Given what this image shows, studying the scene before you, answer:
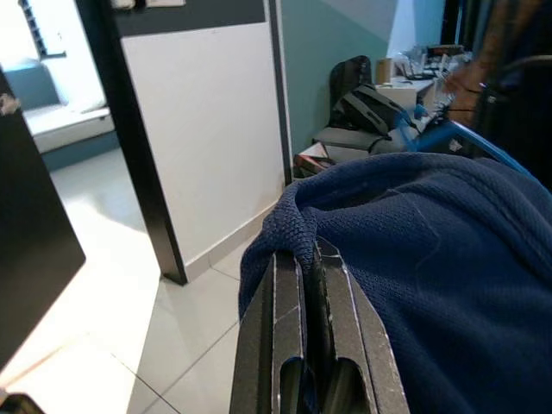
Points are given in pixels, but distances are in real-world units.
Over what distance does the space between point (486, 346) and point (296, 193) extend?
0.070m

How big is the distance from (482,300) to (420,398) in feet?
0.115

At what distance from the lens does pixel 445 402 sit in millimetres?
91

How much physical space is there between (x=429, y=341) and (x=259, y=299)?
0.054 meters

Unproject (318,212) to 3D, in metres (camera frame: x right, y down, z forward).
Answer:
(0.012, 0.002, 0.112)

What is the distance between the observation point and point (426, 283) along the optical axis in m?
0.105

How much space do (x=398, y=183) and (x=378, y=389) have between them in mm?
82

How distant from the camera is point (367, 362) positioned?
0.212 feet

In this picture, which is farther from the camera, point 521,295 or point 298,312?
point 521,295

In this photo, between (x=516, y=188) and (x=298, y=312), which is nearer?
(x=298, y=312)

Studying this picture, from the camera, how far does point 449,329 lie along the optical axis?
99mm

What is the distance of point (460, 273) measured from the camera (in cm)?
10.6

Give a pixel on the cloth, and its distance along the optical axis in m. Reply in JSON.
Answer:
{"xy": [431, 258], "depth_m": 0.105}

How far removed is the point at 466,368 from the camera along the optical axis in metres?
0.098

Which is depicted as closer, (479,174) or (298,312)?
(298,312)

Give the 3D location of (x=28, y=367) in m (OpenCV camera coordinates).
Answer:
(-0.812, 0.527, 1.142)

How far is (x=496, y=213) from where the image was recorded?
0.108 meters

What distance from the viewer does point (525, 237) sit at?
0.344ft
